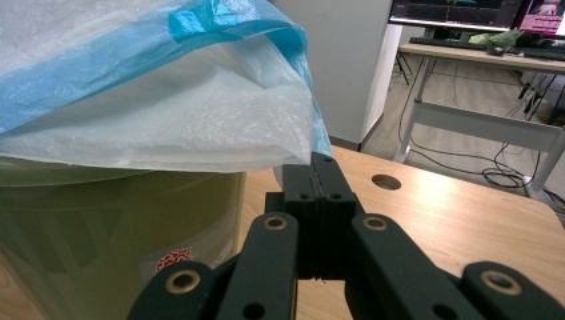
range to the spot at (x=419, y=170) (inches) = 21.4
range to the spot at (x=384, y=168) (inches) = 21.2
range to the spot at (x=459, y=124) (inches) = 67.2
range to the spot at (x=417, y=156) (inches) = 77.1
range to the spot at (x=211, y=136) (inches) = 3.7
